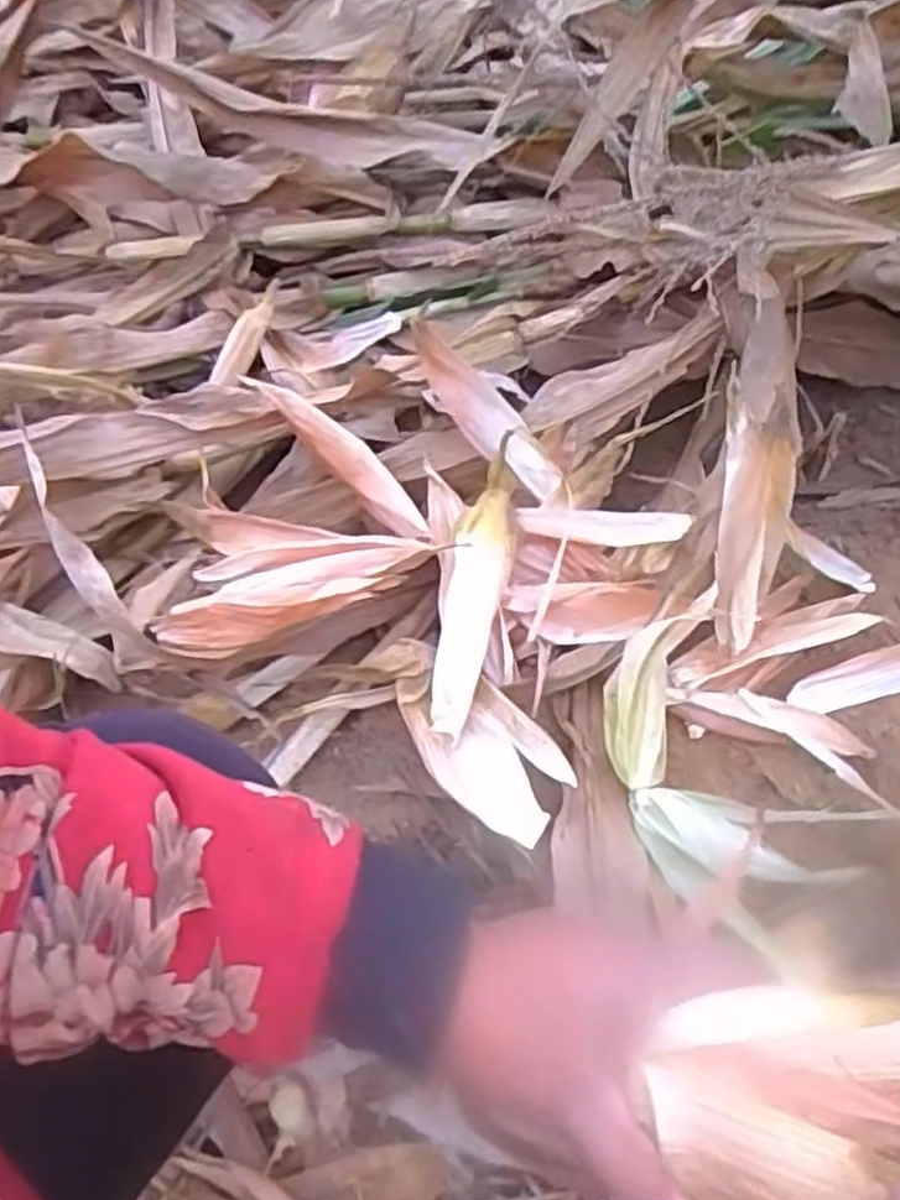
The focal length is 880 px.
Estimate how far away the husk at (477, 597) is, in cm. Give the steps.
Opposite edges: (499, 487), (437, 735)
Actual span ~ 21.3 cm
Span in the image = sqrt((499 - 437)**2 + (735 - 487)**2) = 256 px
Depth = focal length * actual span / span in the image = 880 * 21.3 / 256 = 73.2 cm
